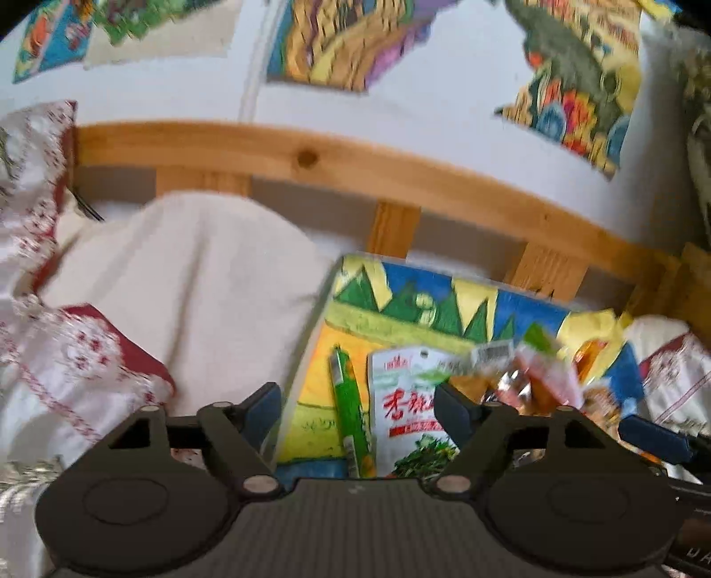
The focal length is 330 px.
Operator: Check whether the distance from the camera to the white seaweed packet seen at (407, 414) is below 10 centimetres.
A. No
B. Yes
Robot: A. No
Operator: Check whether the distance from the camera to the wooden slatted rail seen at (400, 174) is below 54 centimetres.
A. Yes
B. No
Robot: A. Yes
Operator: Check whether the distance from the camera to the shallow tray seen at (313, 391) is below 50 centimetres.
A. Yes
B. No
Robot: A. Yes
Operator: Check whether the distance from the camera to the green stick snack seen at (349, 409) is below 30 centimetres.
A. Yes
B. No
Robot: A. Yes
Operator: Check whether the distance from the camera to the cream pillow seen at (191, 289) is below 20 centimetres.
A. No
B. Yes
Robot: A. No
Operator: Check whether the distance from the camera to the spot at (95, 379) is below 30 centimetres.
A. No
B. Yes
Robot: B. Yes
